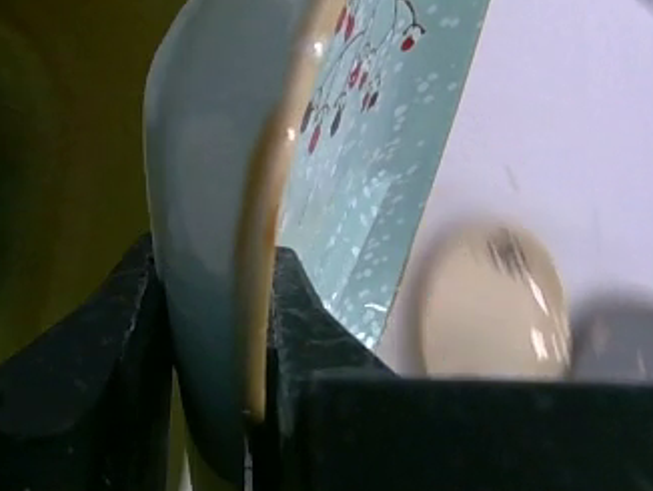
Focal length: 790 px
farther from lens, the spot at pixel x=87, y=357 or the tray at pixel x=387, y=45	tray at pixel x=387, y=45
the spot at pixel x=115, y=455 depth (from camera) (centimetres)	7.2
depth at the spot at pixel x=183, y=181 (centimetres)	9.2
